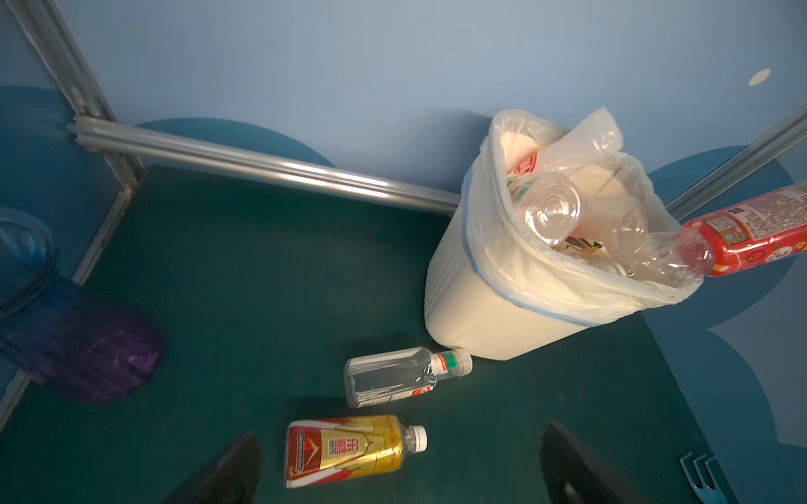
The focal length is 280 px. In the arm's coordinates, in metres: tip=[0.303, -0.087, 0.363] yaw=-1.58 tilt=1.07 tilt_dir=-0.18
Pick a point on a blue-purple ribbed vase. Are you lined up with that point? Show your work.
Blue-purple ribbed vase: pixel (88, 349)
Going straight down, the gripper lands at: (322, 462)
Error right in the picture: about -0.248 m
Error up in the picture: about 0.092 m
Picture right, in the arm's axes = (cos(yaw), sin(yaw)) = (cos(-1.58), sin(-1.58)) = (-0.009, -1.000)
Picture up, in the arm's axes = (-sin(yaw), cos(yaw)) = (1.000, -0.009)
Move = error right * picture right + error up * picture up = -0.248 * (-0.009, -1.000) + 0.092 * (1.000, -0.009) = (0.094, 0.247) m
Goal = tip + move = (0.303, -0.087) + (0.094, 0.247) = (0.397, 0.160) m
Distance to move = sqrt(0.094^2 + 0.247^2) = 0.264 m
Lined up (within 0.02 m)? 0.264 >= 0.02, so no
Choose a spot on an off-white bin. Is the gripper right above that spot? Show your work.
Off-white bin: pixel (471, 313)
Going straight down, the gripper lands at: (322, 462)
Error right in the picture: about 0.170 m
Error up in the picture: about 0.155 m
Picture right, in the arm's axes = (cos(yaw), sin(yaw)) = (cos(-1.58), sin(-1.58)) = (-0.009, -1.000)
Picture up, in the arm's axes = (-sin(yaw), cos(yaw)) = (1.000, -0.009)
Move = error right * picture right + error up * picture up = 0.170 * (-0.009, -1.000) + 0.155 * (1.000, -0.009) = (0.153, -0.171) m
Goal = tip + move = (0.303, -0.087) + (0.153, -0.171) = (0.456, -0.258) m
Distance to move = sqrt(0.153^2 + (-0.171)^2) = 0.229 m
Lined up (within 0.02 m)? 0.229 >= 0.02, so no
